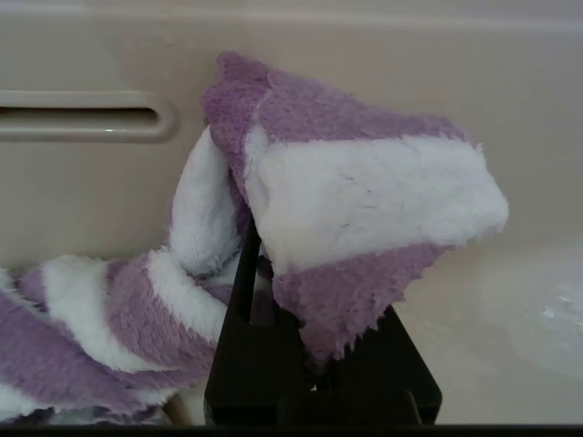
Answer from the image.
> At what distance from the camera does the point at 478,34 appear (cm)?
12.0 centimetres
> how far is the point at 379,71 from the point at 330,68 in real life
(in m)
0.015 metres
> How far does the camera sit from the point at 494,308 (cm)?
17.9 centimetres
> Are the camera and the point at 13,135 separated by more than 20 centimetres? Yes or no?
no
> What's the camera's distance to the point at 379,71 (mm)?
122 millimetres
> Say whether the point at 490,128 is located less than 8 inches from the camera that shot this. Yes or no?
yes
